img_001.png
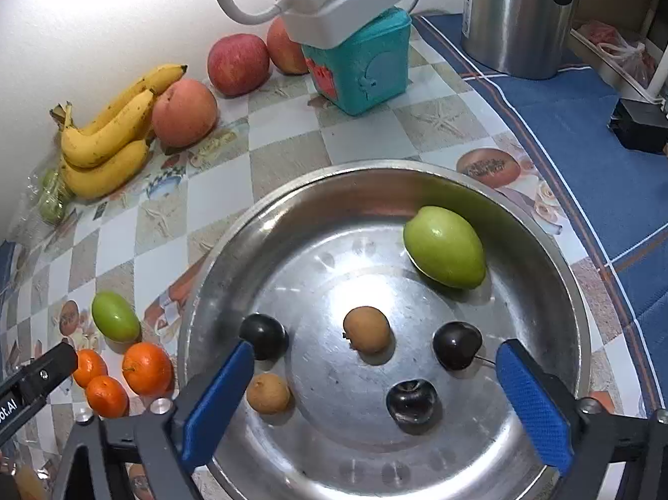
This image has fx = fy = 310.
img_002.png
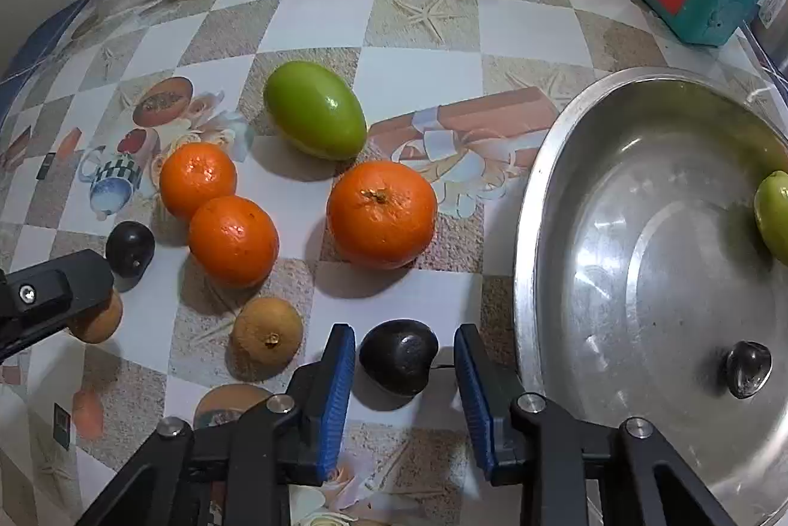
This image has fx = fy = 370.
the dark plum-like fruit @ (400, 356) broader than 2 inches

No

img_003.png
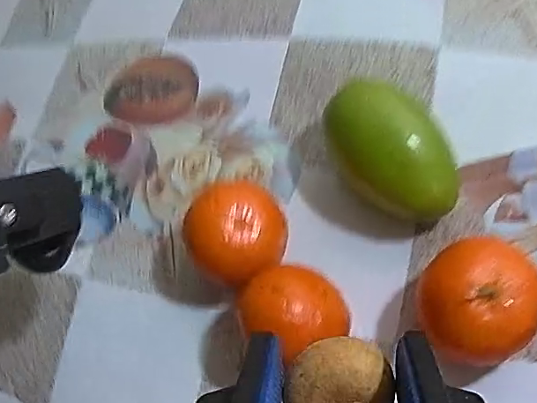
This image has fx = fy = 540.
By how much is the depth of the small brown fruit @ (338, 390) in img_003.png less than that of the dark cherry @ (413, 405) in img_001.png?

1.1 inches

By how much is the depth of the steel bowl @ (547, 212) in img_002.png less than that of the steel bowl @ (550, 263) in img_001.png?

1.3 inches

